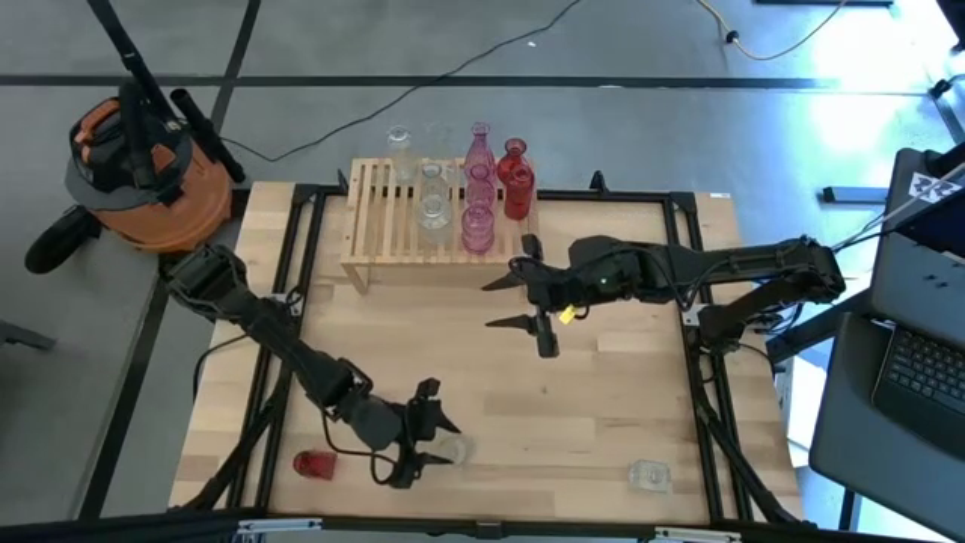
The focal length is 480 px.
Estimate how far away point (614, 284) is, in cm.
62.6
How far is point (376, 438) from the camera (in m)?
0.680
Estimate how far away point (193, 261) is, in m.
0.675
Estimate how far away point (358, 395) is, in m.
0.726
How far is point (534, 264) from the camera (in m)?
0.719
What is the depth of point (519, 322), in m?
0.695
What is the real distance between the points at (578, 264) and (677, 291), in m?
0.159
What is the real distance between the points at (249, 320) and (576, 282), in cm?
45.9
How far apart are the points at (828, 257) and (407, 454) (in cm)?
70.0
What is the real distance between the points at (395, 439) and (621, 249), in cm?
46.8
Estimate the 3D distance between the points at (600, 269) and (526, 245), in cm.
14.5
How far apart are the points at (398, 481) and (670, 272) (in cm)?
50.7
